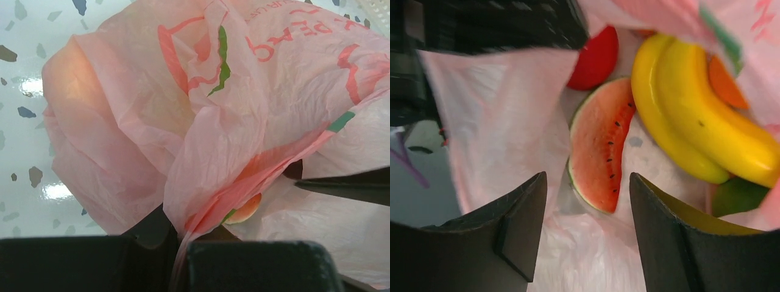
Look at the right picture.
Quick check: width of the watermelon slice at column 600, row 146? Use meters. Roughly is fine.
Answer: Approx. 0.06 m
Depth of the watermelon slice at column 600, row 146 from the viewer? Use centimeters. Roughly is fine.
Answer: Approx. 26 cm
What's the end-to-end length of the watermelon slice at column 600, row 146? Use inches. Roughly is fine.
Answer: Approx. 5 in
